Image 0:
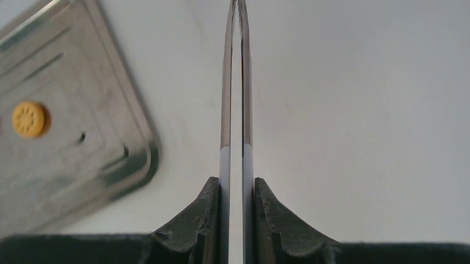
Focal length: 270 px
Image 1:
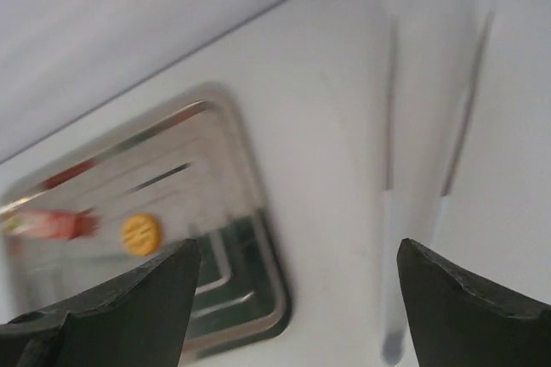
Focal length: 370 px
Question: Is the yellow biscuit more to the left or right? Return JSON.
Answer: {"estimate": "left"}

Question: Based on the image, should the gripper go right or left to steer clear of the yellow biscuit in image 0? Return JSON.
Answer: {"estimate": "right"}

